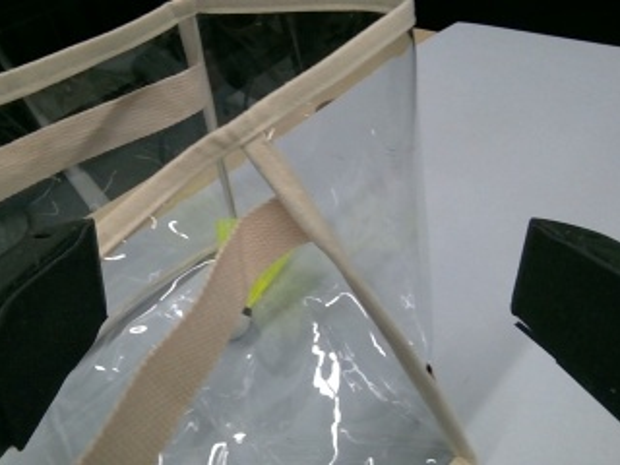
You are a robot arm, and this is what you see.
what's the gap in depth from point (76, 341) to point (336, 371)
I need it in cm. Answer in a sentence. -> Point (336, 371) is 20.4 cm farther back.
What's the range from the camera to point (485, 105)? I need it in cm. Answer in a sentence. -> The camera is 46.8 cm from point (485, 105).
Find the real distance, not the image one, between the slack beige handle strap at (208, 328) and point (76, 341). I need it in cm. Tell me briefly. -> Just about 7.0 cm.
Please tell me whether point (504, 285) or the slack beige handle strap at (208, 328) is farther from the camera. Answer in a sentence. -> Point (504, 285), it's more distant.
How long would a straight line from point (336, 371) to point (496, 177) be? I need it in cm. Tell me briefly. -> Approximately 23.3 cm.
